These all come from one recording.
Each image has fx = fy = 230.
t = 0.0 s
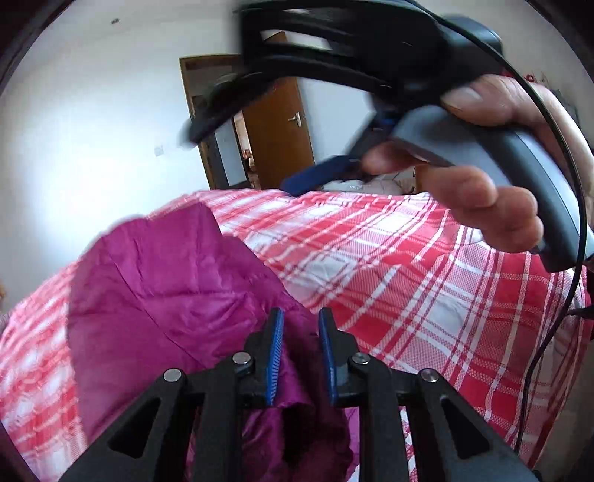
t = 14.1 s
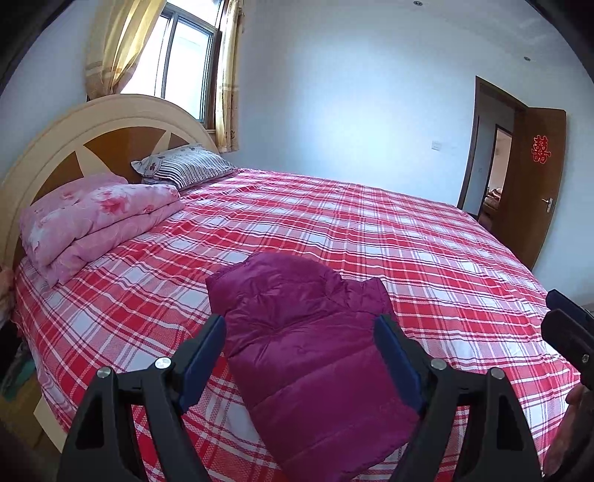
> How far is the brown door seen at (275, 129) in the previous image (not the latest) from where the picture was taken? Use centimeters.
204
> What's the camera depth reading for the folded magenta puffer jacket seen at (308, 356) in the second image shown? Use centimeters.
20
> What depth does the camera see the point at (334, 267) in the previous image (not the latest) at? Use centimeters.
27
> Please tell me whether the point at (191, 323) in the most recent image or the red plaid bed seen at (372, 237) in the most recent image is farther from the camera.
red plaid bed seen at (372, 237) in the most recent image
